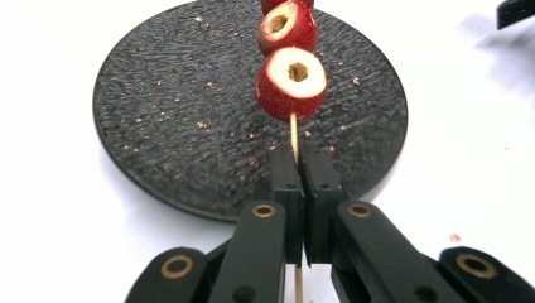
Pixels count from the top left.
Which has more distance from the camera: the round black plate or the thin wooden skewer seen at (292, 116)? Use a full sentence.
Out of the thin wooden skewer seen at (292, 116) and the round black plate, the one further from the camera is the round black plate.

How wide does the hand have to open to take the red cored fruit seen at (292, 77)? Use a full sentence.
The red cored fruit seen at (292, 77) is approximately 1.0 in in width.

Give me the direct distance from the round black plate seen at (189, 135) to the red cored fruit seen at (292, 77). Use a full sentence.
A straight line from the round black plate seen at (189, 135) to the red cored fruit seen at (292, 77) would be 3.7 in long.

